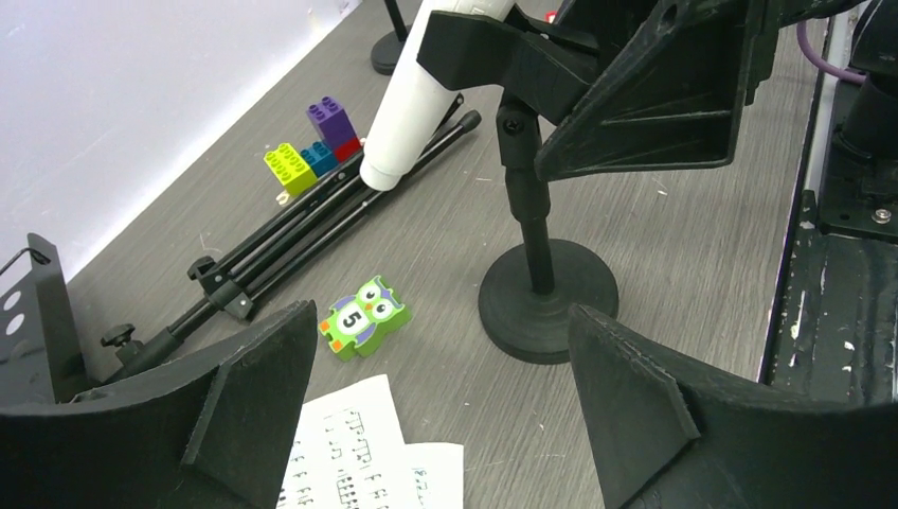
(1) Which way, left or right, would I slide the gripper in a photo edit to move it toward the yellow-green toy block at (294, 174)?
a. left
b. right
Solution: a.
(2) Would a depth camera at this viewpoint give the white microphone a greater depth reading than the yellow-green toy block at (294, 174)?
a. yes
b. no
Solution: b.
(3) Moving the yellow-green toy block at (294, 174) which way, right or left, would make it less off-centre in the picture?
a. right
b. left
Solution: a.
